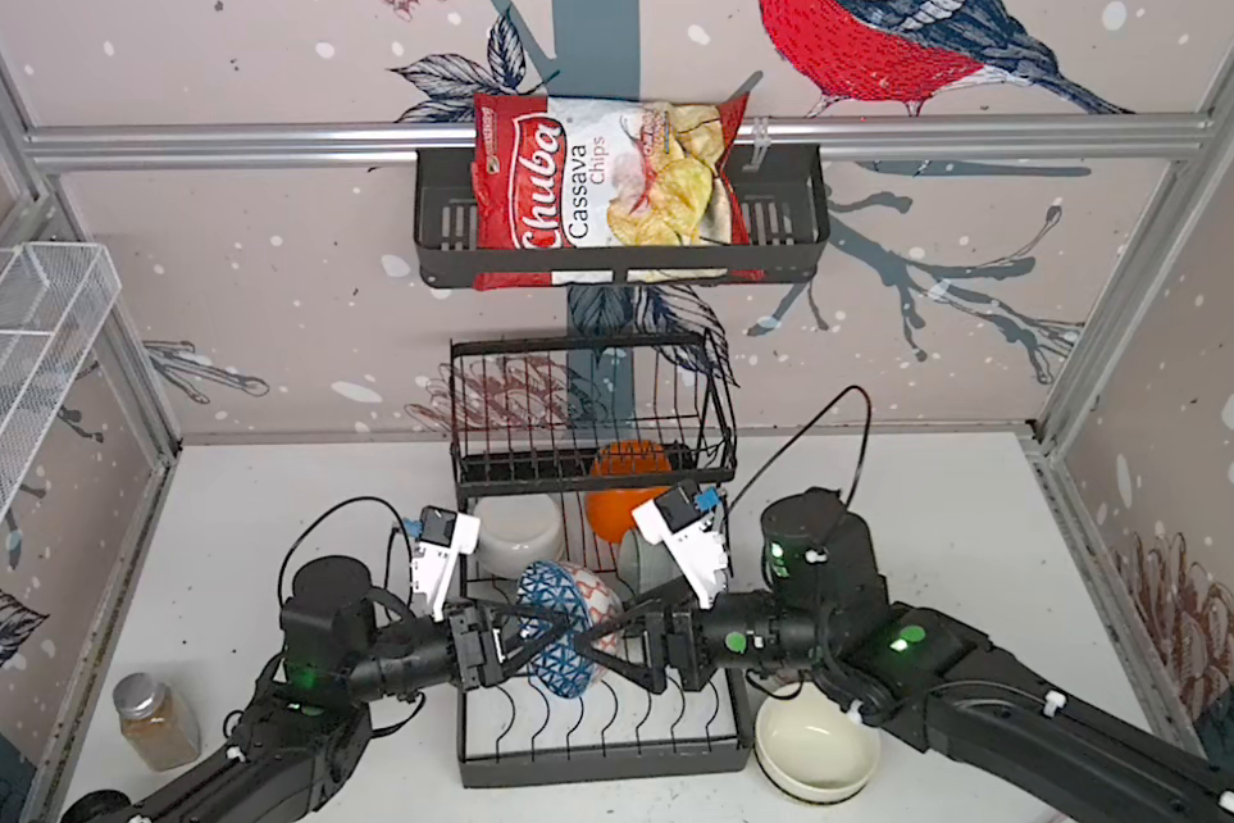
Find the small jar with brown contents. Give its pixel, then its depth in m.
(141, 703), 0.860 m
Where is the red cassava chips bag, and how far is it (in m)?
(608, 191), 0.887 m
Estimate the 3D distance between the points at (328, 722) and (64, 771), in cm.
50.6
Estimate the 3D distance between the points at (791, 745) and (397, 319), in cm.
67.6
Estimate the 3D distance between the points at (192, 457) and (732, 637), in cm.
84.6
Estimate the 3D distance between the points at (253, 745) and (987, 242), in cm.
94.9
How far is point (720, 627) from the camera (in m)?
0.675
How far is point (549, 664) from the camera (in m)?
0.798
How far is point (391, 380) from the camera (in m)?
1.213
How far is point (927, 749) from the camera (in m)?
0.588
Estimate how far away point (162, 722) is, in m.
0.883
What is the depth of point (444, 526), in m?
0.754
